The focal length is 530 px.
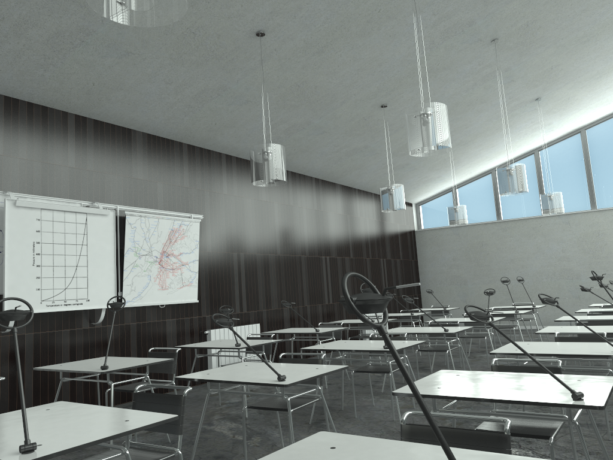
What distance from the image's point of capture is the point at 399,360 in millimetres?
1115

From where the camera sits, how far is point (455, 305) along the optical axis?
13041 millimetres

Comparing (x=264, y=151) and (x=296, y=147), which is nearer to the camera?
(x=264, y=151)

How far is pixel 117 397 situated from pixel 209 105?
3.61 metres

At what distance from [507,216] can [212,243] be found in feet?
26.6

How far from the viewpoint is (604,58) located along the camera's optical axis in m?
8.81

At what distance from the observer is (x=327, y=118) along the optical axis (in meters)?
7.88

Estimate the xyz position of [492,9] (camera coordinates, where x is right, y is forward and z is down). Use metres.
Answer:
(2.29, 6.51, -2.70)

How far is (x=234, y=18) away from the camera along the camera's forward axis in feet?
17.4

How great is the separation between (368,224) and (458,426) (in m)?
7.46

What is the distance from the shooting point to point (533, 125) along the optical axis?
10.9 m

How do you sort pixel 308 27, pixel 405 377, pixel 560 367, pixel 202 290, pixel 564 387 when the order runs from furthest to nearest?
pixel 202 290, pixel 308 27, pixel 560 367, pixel 564 387, pixel 405 377

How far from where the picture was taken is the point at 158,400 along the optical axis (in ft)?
9.12

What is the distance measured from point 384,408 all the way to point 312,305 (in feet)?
14.3

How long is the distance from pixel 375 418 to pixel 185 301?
3116 millimetres

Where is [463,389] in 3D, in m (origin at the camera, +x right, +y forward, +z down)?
(0.75, 2.53, 0.76)

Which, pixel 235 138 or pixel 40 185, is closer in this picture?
pixel 40 185

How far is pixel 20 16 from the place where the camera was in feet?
14.7

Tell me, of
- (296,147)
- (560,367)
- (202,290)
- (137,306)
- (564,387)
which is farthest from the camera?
(296,147)

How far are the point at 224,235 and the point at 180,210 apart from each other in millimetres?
870

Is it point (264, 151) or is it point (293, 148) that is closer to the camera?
point (264, 151)

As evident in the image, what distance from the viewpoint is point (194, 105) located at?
6525 millimetres

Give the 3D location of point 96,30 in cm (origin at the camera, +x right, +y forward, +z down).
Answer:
(-194, 489, -184)
